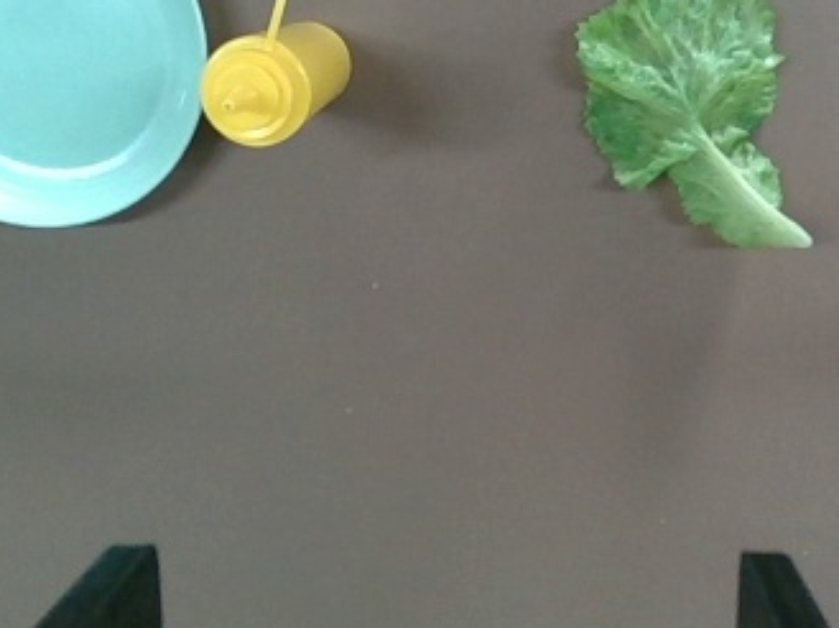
- Which vertical adjustment, up or down in the camera picture, aims the jaws straight at the lettuce?
- Up.
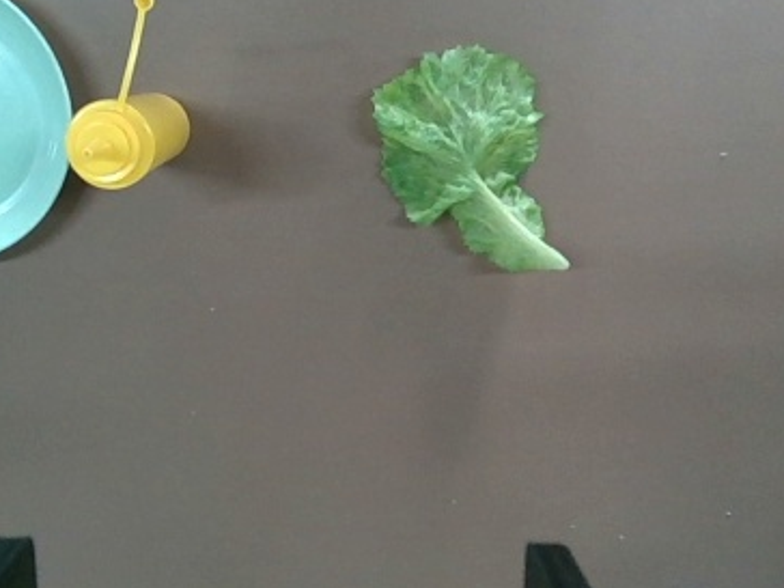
- Which vertical adjustment, up or down in the camera picture, aims the jaws straight at the leaf?
- Up.
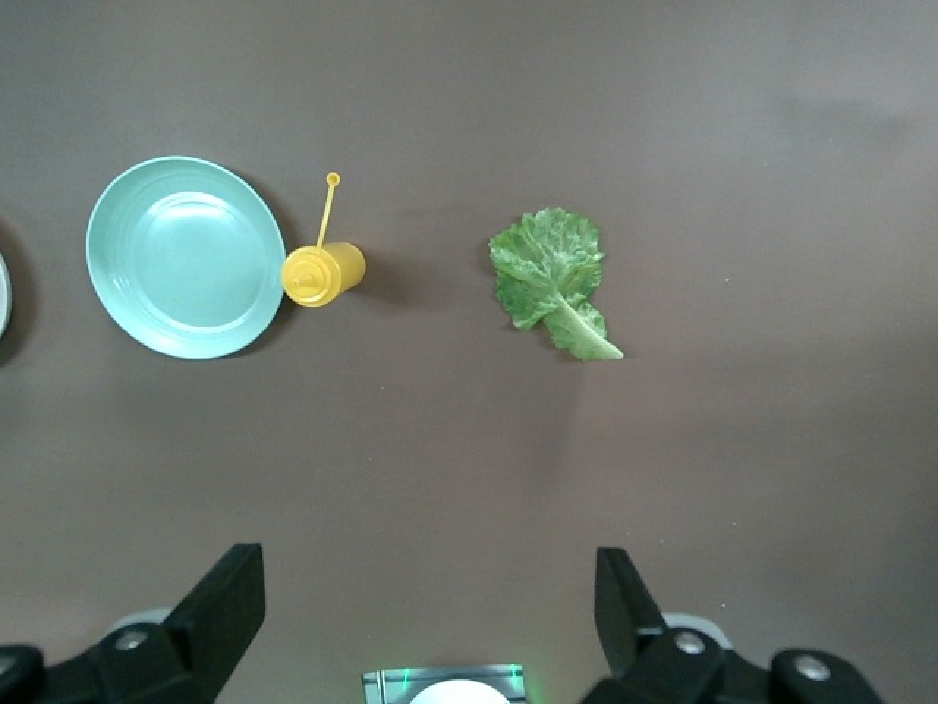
- Which vertical adjustment, up or down in the camera picture, aims the jaws straight at the lettuce?
- Up.
